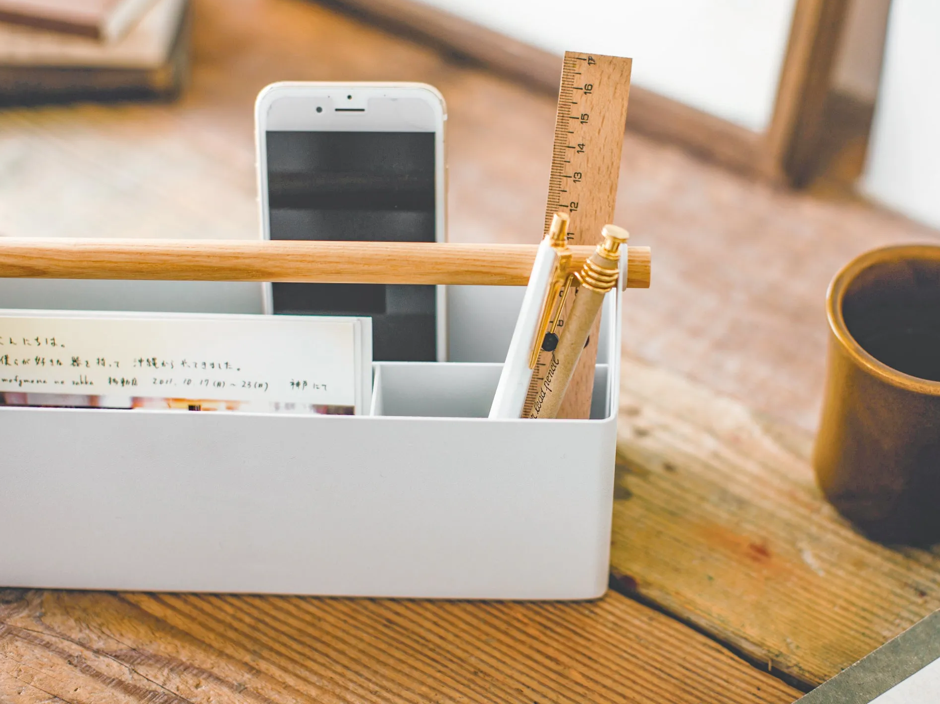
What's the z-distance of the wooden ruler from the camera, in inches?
21.0 in.
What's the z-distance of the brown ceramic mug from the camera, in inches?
20.6 in.
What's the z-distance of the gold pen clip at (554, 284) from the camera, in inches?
20.0 in.
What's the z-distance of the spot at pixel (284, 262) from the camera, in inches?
20.5 in.
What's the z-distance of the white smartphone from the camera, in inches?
22.4 in.
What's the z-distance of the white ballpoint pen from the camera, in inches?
19.9 in.
